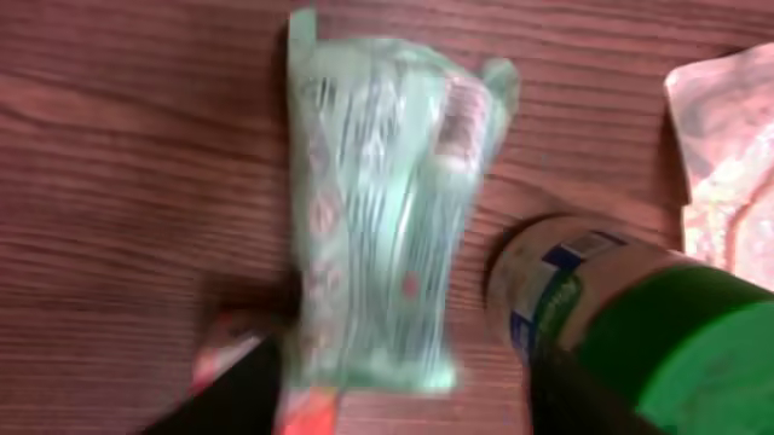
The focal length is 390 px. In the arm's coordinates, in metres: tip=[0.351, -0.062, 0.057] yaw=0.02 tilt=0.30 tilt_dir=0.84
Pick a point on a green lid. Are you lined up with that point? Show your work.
Green lid: pixel (675, 348)
Where the gripper would land: (362, 294)
Error right in the image ~ 0.069 m
Error up in the image ~ 0.003 m
Image right, in the arm's axes = (cos(yaw), sin(yaw)) = (cos(0.02), sin(0.02)) = (1.000, 0.020)
Image up, in the arm's axes = (-sin(yaw), cos(yaw)) = (-0.020, 1.000)
Move = error right * image right + error up * image up = 0.069 * (1.000, 0.020) + 0.003 * (-0.020, 1.000) = (0.069, 0.004) m
Target = tip + move = (0.351, -0.062) + (0.069, 0.004) = (0.420, -0.058) m
Distance to move = sqrt(0.069**2 + 0.004**2) = 0.069 m
Lined up (within 0.02 m)? 0.069 >= 0.02, so no
